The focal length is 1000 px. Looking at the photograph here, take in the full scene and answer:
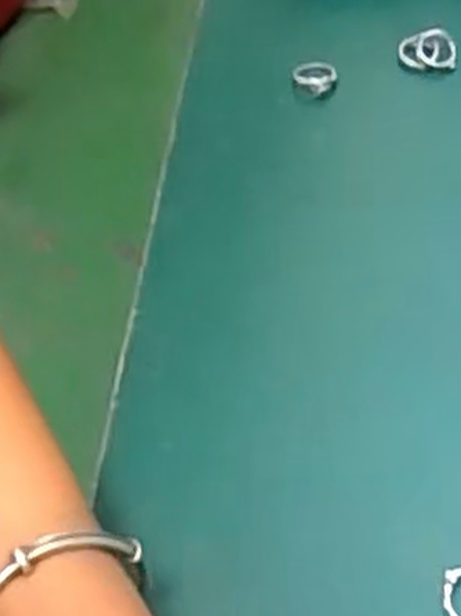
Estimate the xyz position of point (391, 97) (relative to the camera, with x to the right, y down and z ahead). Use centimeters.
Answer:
(7.9, -10.3, 48.0)

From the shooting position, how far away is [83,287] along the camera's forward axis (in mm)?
1313

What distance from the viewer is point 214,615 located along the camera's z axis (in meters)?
0.349

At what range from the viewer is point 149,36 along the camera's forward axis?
1.538 metres

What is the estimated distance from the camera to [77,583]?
0.301 m

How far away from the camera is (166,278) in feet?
1.407

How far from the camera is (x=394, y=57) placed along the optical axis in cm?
49.0

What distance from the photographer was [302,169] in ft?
1.500

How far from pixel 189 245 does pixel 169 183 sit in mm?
38

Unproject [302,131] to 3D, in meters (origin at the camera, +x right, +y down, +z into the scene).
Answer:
(0.035, -0.084, 0.472)

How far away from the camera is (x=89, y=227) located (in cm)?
137.2

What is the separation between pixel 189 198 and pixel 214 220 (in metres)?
0.018

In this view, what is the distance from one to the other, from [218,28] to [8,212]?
0.937m

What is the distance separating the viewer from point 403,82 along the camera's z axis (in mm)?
486

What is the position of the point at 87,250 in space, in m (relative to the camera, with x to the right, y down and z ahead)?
(-0.191, -0.078, 1.348)
